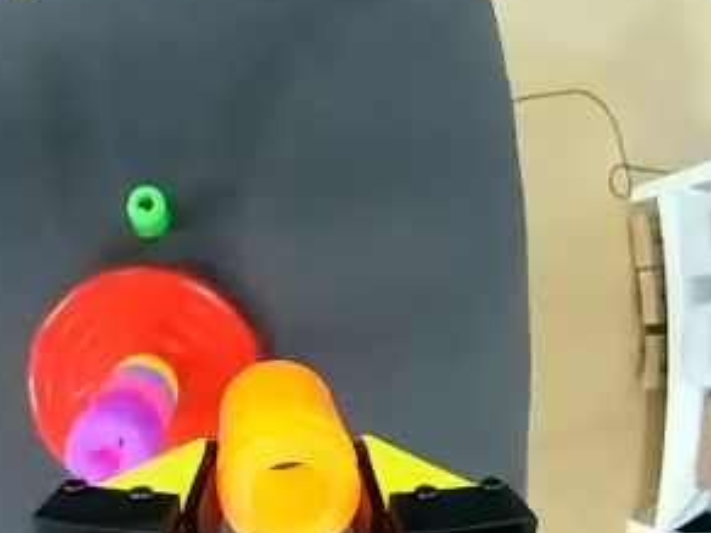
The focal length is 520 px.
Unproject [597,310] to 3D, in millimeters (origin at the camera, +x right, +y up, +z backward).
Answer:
(730, -132, -1424)

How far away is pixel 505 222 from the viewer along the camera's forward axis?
44.7cm

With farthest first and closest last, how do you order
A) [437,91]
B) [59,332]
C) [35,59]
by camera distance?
[437,91]
[35,59]
[59,332]

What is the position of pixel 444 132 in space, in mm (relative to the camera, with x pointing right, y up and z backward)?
(80, 117, -440)

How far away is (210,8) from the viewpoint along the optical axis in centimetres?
38.9

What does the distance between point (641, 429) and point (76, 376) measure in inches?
65.68

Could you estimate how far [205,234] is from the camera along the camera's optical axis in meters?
0.37

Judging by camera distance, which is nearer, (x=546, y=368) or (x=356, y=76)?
(x=356, y=76)

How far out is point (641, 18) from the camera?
1.69m

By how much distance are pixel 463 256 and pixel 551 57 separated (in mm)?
1376

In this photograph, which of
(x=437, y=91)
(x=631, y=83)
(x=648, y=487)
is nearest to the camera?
(x=437, y=91)

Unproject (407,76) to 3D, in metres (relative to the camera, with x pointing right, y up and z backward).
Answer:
(0.049, 0.169, -0.437)

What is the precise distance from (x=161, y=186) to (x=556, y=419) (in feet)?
4.33

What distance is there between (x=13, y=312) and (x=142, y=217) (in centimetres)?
13.1

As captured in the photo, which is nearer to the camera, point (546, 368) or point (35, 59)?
point (35, 59)

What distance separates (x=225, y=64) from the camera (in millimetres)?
387

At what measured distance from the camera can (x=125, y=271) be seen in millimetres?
329

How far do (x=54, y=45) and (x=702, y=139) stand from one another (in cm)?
217.9

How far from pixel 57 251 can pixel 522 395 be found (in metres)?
0.40

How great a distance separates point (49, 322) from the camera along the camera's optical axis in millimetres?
306

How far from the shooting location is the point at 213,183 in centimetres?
37.4

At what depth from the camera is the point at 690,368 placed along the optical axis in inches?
50.76
